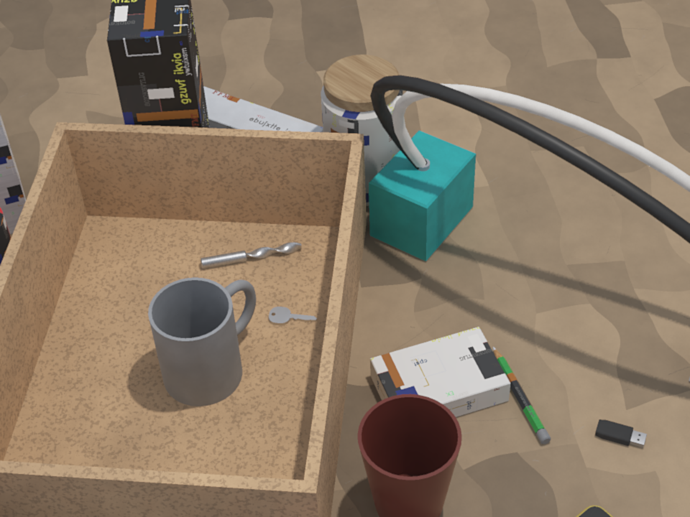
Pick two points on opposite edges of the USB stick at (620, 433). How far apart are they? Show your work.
Physical size ≈ 4.2 cm
Edge pixels: (596, 427), (645, 440)
Size in the image = √((645 − 596)² + (440 − 427)²) = 51 px
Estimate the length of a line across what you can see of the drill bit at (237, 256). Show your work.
Physical size ≈ 10.0 cm
Edge pixels: (201, 263), (301, 245)
Size in the image = √((301 − 201)² + (263 − 245)²) = 102 px
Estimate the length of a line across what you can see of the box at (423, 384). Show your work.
Physical size ≈ 10.9 cm
Edge pixels: (380, 397), (498, 362)
Size in the image = √((498 − 380)² + (397 − 362)²) = 123 px
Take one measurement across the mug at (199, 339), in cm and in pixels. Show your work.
Physical size ≈ 11.5 cm
Edge pixels: (196, 406), (203, 278)
Size in the image = √((203 − 196)² + (406 − 278)²) = 128 px
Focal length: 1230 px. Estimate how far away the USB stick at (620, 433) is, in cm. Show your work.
Depth = focal length × physical size ÷ size in the image = 1230 × 4.2 ÷ 51 = 101.3 cm
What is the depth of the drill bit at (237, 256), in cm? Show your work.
Depth = focal length × physical size ÷ size in the image = 1230 × 10.0 ÷ 102 = 120.6 cm
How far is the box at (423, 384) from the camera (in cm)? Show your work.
Depth = focal length × physical size ÷ size in the image = 1230 × 10.9 ÷ 123 = 109.0 cm
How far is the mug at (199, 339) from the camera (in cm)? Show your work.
Depth = focal length × physical size ÷ size in the image = 1230 × 11.5 ÷ 128 = 110.5 cm
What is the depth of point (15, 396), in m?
1.092
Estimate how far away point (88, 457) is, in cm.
106.9
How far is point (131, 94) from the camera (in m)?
1.169
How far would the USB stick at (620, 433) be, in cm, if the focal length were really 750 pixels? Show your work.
Depth = focal length × physical size ÷ size in the image = 750 × 4.2 ÷ 51 = 61.8 cm
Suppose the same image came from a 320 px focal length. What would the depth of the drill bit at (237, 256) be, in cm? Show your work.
Depth = focal length × physical size ÷ size in the image = 320 × 10.0 ÷ 102 = 31.4 cm
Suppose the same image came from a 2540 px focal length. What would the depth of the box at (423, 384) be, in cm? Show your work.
Depth = focal length × physical size ÷ size in the image = 2540 × 10.9 ÷ 123 = 225.1 cm
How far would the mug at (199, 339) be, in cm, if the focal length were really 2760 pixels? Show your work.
Depth = focal length × physical size ÷ size in the image = 2760 × 11.5 ÷ 128 = 248.0 cm
